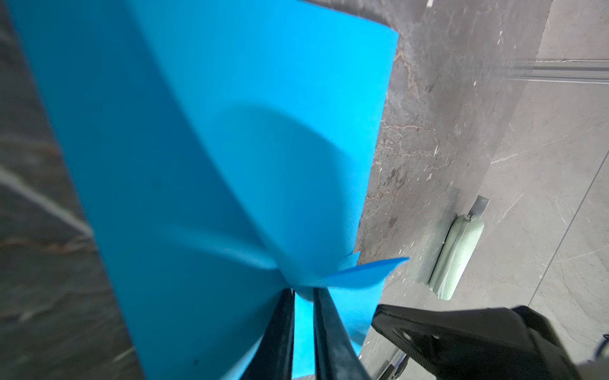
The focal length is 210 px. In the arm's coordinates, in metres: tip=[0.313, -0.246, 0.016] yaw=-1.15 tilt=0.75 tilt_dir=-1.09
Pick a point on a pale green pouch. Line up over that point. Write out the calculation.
Pale green pouch: at (456, 256)
Where the gripper would land: (300, 301)
Error right in the picture ≈ 0.387 m
Error up in the picture ≈ -0.210 m (measured in the arm's xy plane; from this camera angle, the point appears above the landing spot)
Picture right, in the arm's axes = (cos(yaw), sin(yaw)) = (cos(-1.15), sin(-1.15)) = (0.408, -0.913)
Picture up, in the arm's axes = (-sin(yaw), cos(yaw)) = (0.913, 0.408)
Move = error right × picture right + error up × picture up = 0.387 × (0.408, -0.913) + (-0.210) × (0.913, 0.408) = (-0.034, -0.439) m
New position = tip + move = (0.313, -0.246) + (-0.034, -0.439) = (0.279, -0.685) m
Distance to move = √((-0.034)² + (-0.439)²) = 0.440 m
Lined up before moving (within 0.02 m)? 0.440 ≥ 0.02, so no
